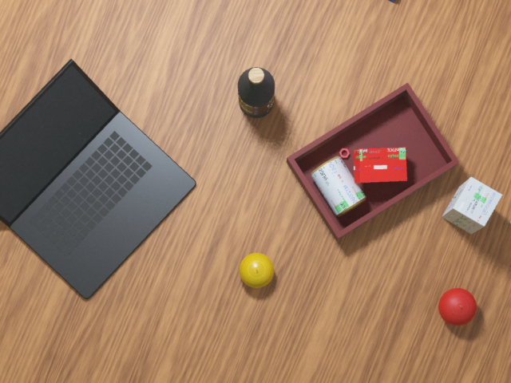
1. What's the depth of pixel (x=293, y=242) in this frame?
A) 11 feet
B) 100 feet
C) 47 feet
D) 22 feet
A
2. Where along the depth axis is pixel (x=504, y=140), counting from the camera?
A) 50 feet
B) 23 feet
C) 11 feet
C
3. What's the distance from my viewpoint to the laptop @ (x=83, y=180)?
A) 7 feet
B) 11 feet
B
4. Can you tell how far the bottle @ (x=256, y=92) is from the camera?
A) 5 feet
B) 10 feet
B
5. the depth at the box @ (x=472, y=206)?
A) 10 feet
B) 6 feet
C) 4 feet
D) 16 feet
A
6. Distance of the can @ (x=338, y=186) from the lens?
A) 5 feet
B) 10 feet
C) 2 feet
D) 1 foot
B
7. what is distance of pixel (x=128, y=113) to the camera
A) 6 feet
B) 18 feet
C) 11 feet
C
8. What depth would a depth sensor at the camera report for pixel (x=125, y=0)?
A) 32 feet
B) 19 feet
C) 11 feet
C
